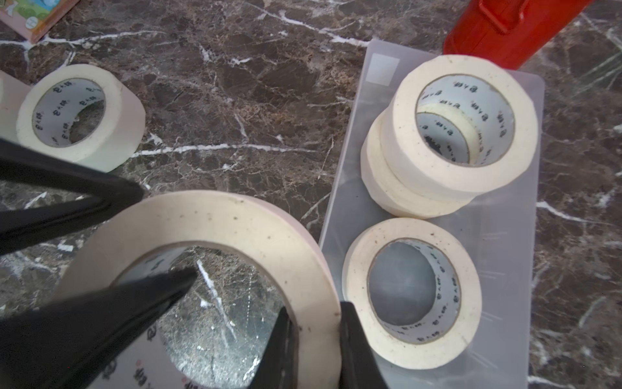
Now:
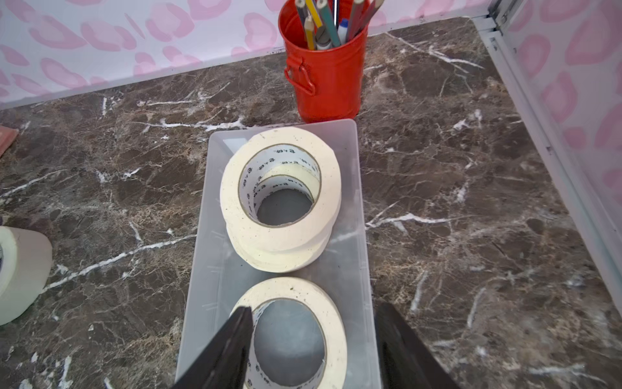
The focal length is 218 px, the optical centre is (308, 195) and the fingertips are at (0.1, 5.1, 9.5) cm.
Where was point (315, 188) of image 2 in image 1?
[473, 141]
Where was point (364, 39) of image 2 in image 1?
out of view
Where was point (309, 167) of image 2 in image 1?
[476, 115]
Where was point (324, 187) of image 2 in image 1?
[518, 139]
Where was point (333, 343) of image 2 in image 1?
[469, 299]
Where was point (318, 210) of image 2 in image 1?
[510, 162]
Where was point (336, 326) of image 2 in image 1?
[474, 284]
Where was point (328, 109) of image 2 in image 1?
[498, 59]
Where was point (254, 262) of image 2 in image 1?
[393, 195]
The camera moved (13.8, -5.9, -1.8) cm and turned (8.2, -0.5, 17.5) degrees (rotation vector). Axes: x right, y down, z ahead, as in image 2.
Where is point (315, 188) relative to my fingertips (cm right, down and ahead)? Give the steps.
Same point in image 1: (473, 141)
Lens distortion: small
Corrected for the turn = (473, 141) rotated by (-8.2, 0.5, -17.5) degrees = (451, 127)
Disparity in x = 451 − 315 = 136 px
Pixels from centre = 451 − 308 = 143 px
Depth = (focal length × move right − pixels from centre × move ahead) / disparity = (218 × 13.8 − 143 × (-1.8)) / 136 = (3008.4 − (-257.4)) / 136 = 3265.8 / 136 = 24.0 cm
Right of the camera = (x − centre x) × depth / focal length = (315 − 308) × 24.0 / 218 = 0.8 cm
Down from the camera = (y − centre y) × depth / focal length = (188 − 195) × 24.0 / 218 = -0.8 cm
Offset = (right, down, depth) − fingertips = (0.8, -0.8, 24.0) − (0.1, 5.1, 9.5) = (0.7, -5.9, 14.5) cm
Between the fingers? no
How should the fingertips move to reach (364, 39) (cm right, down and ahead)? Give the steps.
Same point in image 1: out of view, so can't triangulate
Depth ≈ 21.4 cm
Right of the camera ≈ 5.5 cm
Down from the camera ≈ -14.3 cm
Offset = (right, down, depth) − fingertips = (5.5, -14.3, 21.4) − (0.1, 5.1, 9.5) = (5.4, -19.4, 11.9) cm
Between the fingers? no
